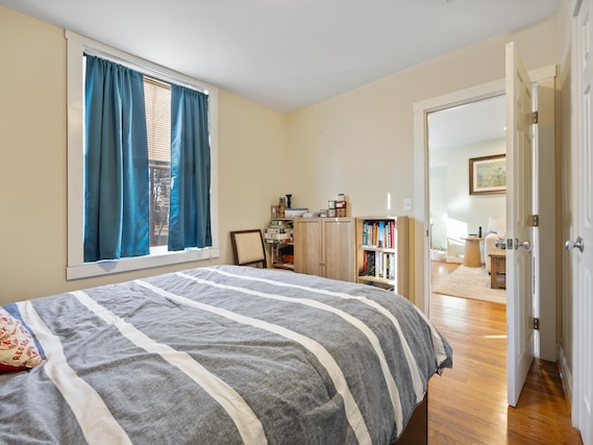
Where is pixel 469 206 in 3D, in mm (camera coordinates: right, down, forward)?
(3848, -344, 6123)

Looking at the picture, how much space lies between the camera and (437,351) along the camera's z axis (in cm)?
127

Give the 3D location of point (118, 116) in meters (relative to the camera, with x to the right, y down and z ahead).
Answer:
(-1.45, -0.87, 2.33)

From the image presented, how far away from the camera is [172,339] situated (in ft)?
3.02

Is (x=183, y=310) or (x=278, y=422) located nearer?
(x=278, y=422)

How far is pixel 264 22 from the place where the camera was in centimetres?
201

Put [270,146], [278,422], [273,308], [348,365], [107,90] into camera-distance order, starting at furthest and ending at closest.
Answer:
[270,146] → [107,90] → [273,308] → [348,365] → [278,422]

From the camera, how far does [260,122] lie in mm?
3519

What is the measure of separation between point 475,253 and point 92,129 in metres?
6.30

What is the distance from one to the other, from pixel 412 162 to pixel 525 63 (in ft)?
3.49

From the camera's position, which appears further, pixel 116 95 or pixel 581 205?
pixel 116 95

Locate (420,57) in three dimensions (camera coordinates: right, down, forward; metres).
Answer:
(1.12, -1.48, 2.49)

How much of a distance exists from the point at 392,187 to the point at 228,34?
1951 millimetres

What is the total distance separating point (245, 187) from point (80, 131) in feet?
5.22

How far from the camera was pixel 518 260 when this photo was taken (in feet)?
5.29

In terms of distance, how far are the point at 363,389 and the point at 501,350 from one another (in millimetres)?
2076

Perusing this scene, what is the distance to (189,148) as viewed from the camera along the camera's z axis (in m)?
2.81

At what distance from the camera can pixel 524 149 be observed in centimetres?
178

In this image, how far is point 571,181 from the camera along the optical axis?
5.13 ft

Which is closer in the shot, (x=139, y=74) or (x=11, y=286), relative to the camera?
(x=11, y=286)

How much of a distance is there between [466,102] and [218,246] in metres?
2.74

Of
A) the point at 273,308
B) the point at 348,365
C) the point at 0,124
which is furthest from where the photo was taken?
the point at 0,124

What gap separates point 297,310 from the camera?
1129 millimetres
